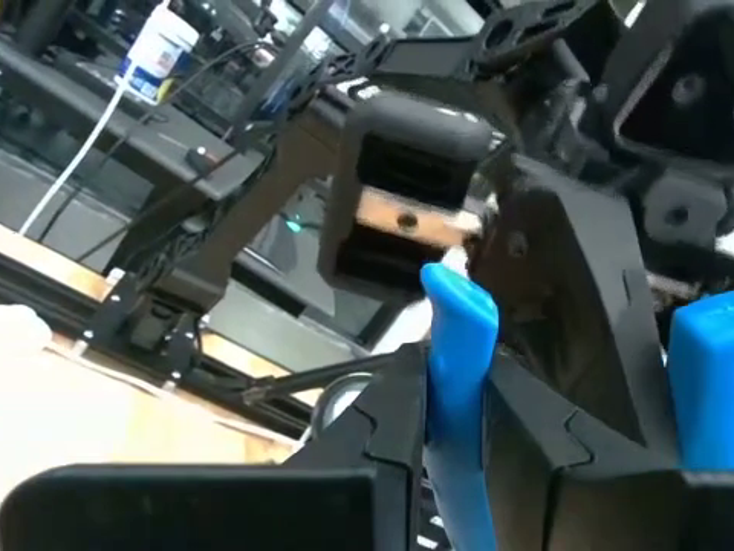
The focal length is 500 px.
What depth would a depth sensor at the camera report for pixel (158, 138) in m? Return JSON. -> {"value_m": 1.058}
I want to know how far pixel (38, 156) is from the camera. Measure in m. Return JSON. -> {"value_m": 2.829}
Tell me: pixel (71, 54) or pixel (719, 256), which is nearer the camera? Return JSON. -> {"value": "pixel (719, 256)"}
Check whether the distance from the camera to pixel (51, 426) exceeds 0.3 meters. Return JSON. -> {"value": true}
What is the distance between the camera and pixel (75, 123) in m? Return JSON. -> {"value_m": 0.945}
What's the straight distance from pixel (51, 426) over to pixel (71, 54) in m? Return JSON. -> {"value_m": 0.904}
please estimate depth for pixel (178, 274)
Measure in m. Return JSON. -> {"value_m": 0.587}
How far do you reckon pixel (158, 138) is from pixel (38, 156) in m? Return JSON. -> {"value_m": 2.268}
